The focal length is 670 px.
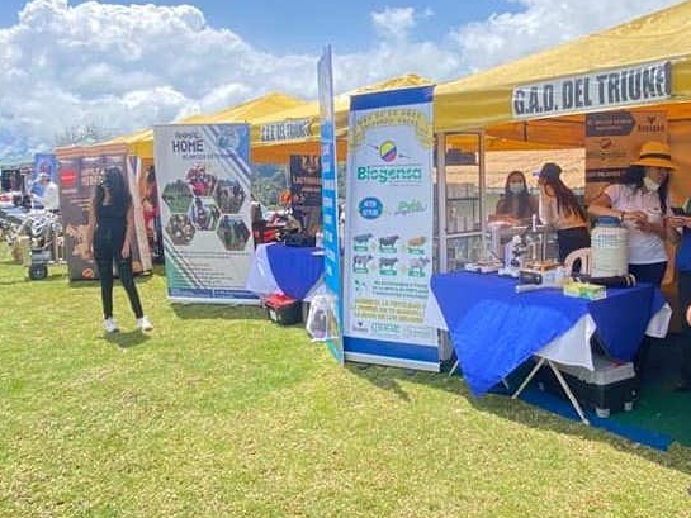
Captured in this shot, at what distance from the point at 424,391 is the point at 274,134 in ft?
13.3

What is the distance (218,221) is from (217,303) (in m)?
0.95

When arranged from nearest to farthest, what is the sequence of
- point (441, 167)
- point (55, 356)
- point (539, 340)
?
point (539, 340) < point (441, 167) < point (55, 356)

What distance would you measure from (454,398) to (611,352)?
1070mm

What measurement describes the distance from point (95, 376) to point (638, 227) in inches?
157

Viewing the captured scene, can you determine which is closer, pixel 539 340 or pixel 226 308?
pixel 539 340

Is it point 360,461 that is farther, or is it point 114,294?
point 114,294

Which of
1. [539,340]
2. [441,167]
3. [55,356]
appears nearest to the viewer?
[539,340]

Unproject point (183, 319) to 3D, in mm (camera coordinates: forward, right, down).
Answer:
(6907, -1636, 620)

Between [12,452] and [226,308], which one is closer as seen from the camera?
[12,452]

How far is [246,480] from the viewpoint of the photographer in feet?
10.7

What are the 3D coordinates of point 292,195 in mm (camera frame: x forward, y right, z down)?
(8079, -626, -759)

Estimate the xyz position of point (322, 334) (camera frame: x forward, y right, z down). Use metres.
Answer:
(5.77, -0.19, 0.66)

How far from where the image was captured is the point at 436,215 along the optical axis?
15.7 feet

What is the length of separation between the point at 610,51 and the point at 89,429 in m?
3.76

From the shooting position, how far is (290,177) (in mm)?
8226

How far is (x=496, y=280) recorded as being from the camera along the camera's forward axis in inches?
162

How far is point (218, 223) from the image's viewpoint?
295 inches

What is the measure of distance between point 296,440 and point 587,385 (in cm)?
170

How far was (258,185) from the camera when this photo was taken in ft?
38.9

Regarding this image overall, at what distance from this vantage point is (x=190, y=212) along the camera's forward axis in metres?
7.57

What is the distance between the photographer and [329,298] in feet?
18.0

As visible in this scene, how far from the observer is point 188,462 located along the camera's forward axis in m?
3.49
